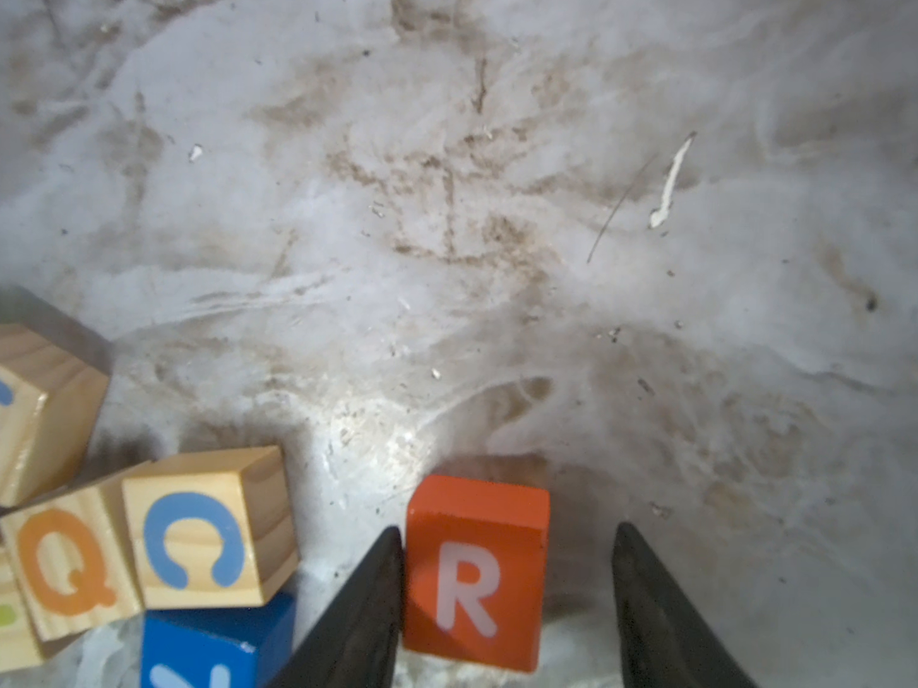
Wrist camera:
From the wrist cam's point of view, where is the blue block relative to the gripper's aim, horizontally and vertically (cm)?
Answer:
left: 7 / down: 2
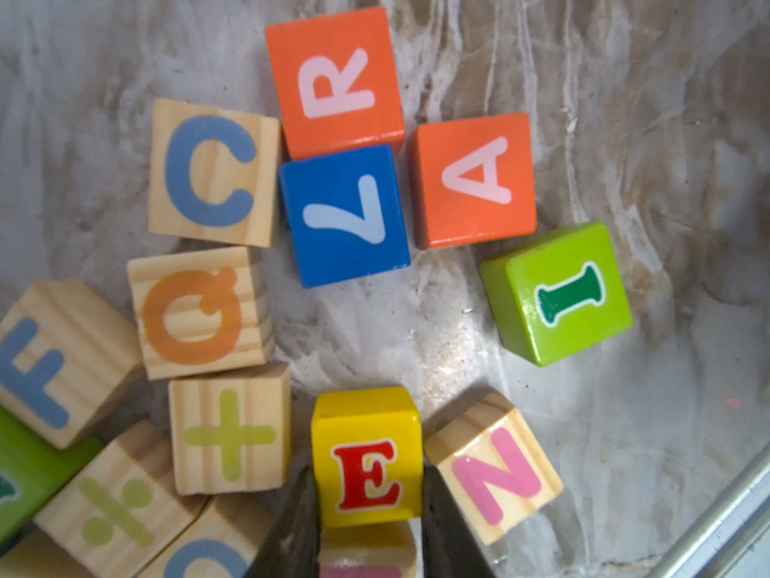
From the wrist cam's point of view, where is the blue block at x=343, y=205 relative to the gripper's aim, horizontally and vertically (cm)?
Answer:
left: 1 / up: 7
